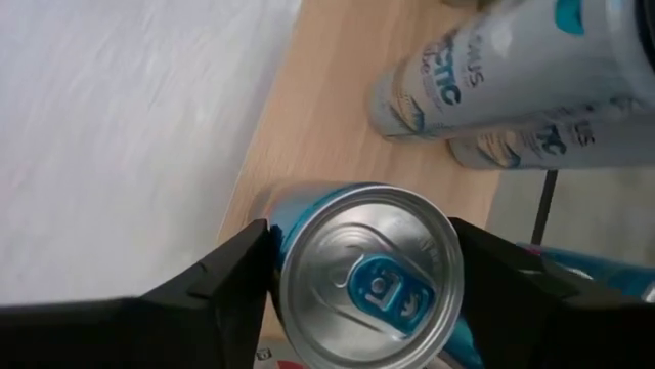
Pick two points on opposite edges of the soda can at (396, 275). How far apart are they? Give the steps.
True span ~ 5.2 cm
Edge pixels: (276, 275), (463, 275)
Apparent span = 463 - 276 = 187 px
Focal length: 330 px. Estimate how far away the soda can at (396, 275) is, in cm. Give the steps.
Distance = focal length * true span / apparent span = 330 * 5.2 / 187 = 9.2 cm
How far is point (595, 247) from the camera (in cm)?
170.9
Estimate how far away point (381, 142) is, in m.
0.237
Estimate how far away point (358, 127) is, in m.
0.231
